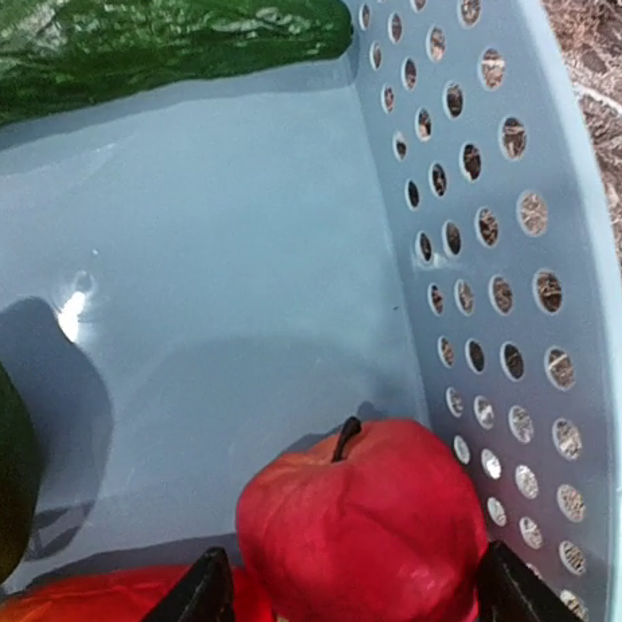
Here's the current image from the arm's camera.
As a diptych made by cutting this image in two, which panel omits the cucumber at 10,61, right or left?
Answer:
right
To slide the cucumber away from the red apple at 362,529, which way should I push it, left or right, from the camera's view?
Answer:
left
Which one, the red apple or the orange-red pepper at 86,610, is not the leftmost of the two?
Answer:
the red apple
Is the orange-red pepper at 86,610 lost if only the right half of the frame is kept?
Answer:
yes
